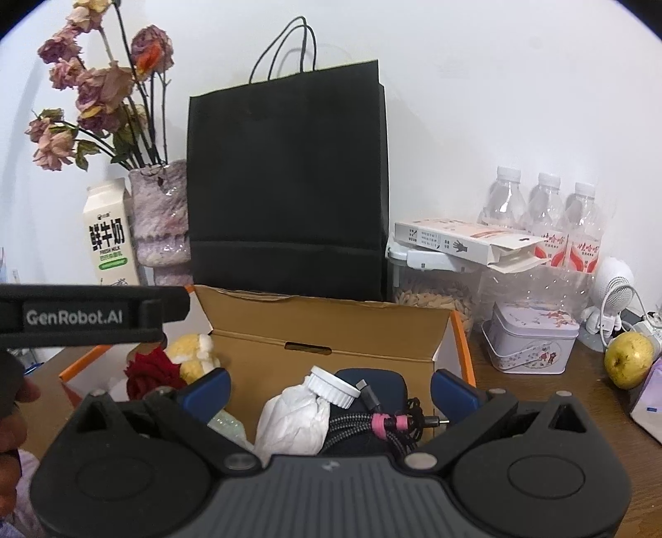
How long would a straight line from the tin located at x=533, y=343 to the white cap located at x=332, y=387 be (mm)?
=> 236
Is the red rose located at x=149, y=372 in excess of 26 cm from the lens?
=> No.
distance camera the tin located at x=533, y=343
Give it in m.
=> 0.286
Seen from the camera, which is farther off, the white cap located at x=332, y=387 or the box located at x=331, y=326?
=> box
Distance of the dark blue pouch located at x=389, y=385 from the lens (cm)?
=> 26.6
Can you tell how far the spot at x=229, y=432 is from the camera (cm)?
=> 18.9
